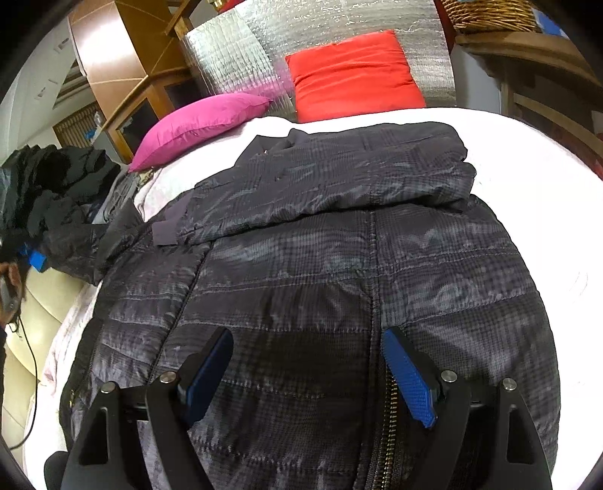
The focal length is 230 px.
For my depth test, please say which of the spot at pixel [182, 381] and the spot at pixel [245, 262] is the farther object. Reply in plain English. The spot at pixel [245, 262] sits farther back.
For my depth test, please say which of the spot at pixel [117, 340] and the spot at pixel [372, 336] is the farther object. Reply in plain English. The spot at pixel [117, 340] sits farther back.
For my depth test, please say which of the spot at pixel [403, 436] and the spot at pixel [386, 228] is the farther object. Reply in plain English. The spot at pixel [386, 228] sits farther back.
